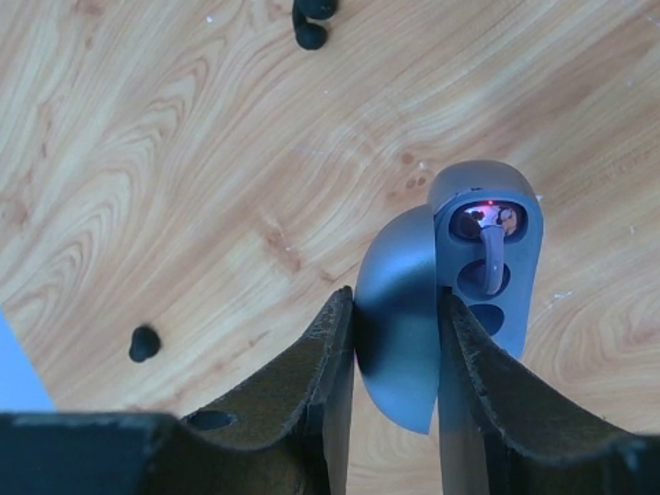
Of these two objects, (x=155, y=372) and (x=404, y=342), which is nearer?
(x=404, y=342)

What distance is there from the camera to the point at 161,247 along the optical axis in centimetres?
37.4

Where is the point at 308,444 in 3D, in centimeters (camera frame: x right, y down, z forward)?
(-0.2, 2.3, 7.1)

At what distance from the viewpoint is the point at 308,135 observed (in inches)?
11.08

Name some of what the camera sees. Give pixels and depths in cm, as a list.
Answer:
- open grey charging case (482, 247): 13.6 cm

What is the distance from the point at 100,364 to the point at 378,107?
0.31 m

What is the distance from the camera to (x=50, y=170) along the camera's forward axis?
426mm

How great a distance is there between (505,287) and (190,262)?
9.91 inches

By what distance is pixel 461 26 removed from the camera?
221 millimetres

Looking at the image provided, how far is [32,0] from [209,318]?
224mm

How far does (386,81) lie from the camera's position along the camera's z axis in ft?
0.81

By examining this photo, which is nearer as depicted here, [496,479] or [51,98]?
[496,479]

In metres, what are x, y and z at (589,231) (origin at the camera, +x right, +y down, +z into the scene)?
(0.097, -0.006, 0.211)

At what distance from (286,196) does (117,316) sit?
0.623ft

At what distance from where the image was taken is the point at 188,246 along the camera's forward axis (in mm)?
358

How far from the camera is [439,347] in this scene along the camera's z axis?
0.13m

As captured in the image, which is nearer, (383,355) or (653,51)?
(383,355)

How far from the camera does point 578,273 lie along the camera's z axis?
218 millimetres
